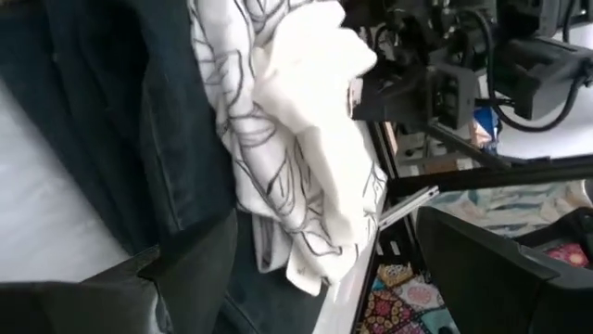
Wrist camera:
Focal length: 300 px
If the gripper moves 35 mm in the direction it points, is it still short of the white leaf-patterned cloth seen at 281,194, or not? yes
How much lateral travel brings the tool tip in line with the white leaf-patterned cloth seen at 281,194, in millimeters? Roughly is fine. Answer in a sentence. Relative to the jaws, the side-to-side position of the white leaf-patterned cloth seen at 281,194 is 21 mm left.
